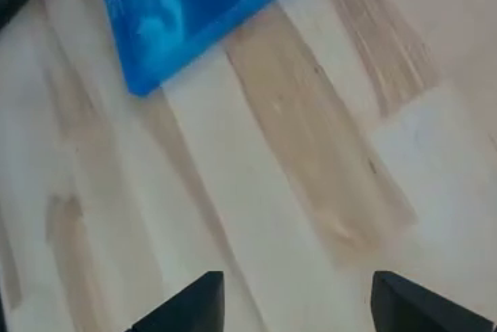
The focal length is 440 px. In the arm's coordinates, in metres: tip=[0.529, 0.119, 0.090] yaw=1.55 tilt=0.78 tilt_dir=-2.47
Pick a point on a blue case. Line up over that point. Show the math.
Blue case: at (174, 14)
Where the gripper would land: (406, 306)
Error right in the image ≈ -0.129 m
Error up in the image ≈ 0.183 m
Image right, in the arm's axes = (cos(yaw), sin(yaw)) = (cos(1.55), sin(1.55)) = (0.021, 1.000)
Image up, in the arm's axes = (-sin(yaw), cos(yaw)) = (-1.000, 0.021)
Move = error right · image right + error up · image up = -0.129 · (0.021, 1.000) + 0.183 · (-1.000, 0.021) = (-0.186, -0.125) m
New position = tip + move = (0.529, 0.119) + (-0.186, -0.125) = (0.343, -0.006) m
Length of the move = √((-0.186)² + (-0.125)²) = 0.224 m
Lined up to begin with (within 0.02 m)? 0.224 ≥ 0.02, so no
